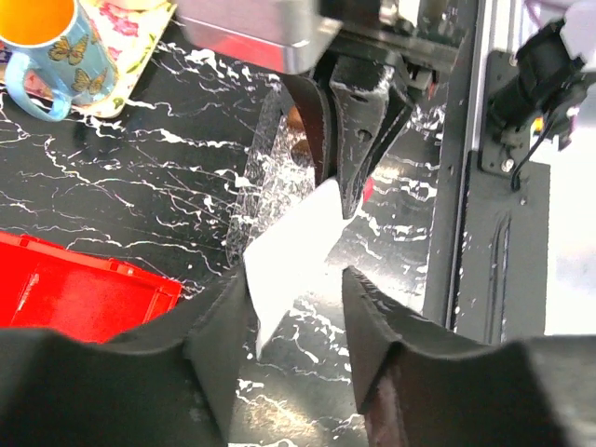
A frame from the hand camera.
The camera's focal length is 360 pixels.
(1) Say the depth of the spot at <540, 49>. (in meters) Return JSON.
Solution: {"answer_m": 0.403}
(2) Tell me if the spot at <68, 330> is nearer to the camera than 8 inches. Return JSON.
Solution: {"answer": false}
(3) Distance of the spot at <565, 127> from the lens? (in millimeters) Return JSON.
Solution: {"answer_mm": 523}
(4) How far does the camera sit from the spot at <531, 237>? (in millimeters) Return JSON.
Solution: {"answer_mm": 483}
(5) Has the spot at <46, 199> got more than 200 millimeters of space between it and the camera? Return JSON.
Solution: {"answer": true}
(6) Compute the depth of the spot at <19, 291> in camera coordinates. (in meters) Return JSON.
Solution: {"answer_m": 0.401}
